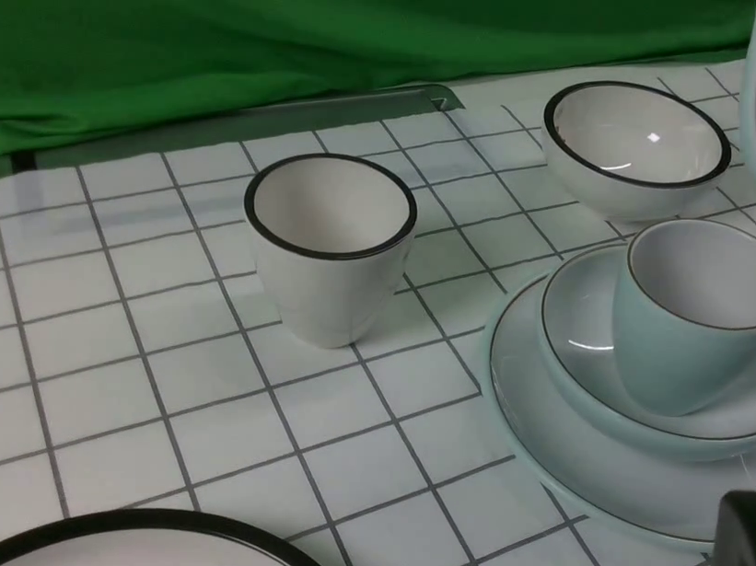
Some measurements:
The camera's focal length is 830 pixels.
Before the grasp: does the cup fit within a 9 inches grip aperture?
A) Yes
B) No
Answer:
A
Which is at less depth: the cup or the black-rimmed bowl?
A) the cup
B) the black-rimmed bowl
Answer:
A
